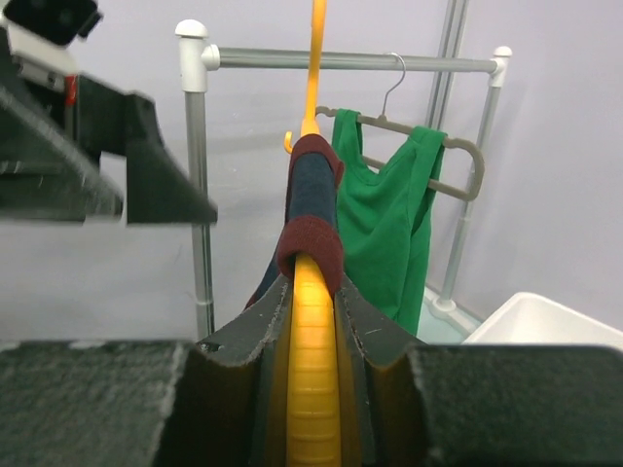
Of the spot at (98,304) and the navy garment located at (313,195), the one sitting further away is the spot at (98,304).
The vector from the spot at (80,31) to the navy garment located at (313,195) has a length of 232 millimeters.
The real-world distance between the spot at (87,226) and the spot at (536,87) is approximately 828 millimeters.
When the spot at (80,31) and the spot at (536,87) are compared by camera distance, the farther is the spot at (536,87).
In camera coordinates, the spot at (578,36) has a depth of 647 millimeters.
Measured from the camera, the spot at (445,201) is 951 millimeters away.
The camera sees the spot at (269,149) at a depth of 703 millimeters.
